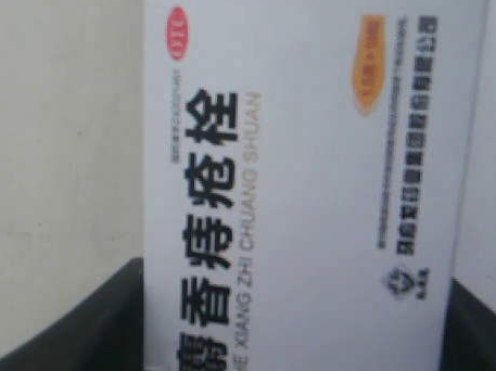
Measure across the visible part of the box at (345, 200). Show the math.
True size ≈ 5.6 cm
Edges: (146, 197), (459, 202)
Size in the image = √((459 - 146)² + (202 - 197)²) = 313 px
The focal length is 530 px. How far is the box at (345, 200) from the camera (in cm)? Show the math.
Distance = focal length × true size / size in the image = 530 × 5.6 / 313 = 9.5 cm
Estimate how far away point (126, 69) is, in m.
0.25
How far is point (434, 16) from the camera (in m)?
0.09
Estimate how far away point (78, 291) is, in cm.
25.6
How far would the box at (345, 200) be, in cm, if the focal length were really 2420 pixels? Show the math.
Distance = focal length × true size / size in the image = 2420 × 5.6 / 313 = 43.3 cm
